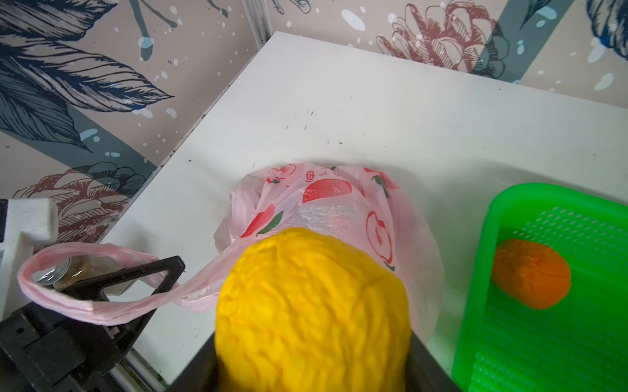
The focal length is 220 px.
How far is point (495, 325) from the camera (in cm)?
28.3
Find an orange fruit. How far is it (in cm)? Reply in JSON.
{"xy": [531, 274], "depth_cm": 24.1}
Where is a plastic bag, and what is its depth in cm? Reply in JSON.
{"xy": [345, 202], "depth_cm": 24.5}
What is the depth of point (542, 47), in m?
0.395
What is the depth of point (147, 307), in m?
0.159
